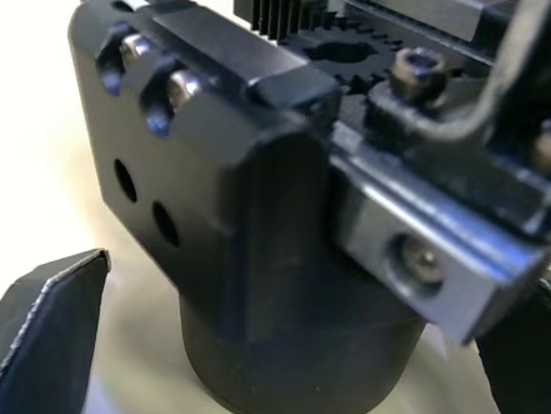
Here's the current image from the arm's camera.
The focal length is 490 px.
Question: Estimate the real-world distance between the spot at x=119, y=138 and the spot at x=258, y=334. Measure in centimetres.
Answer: 3.1 centimetres

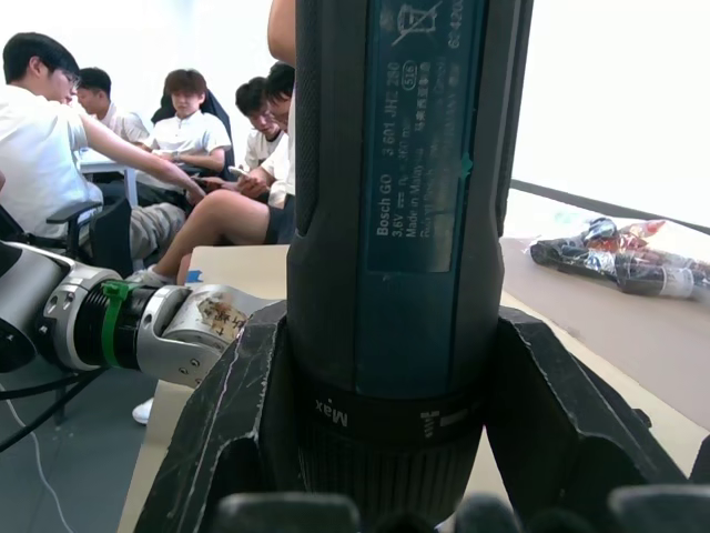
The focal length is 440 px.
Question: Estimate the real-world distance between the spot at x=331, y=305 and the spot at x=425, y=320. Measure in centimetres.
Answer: 1.4 centimetres

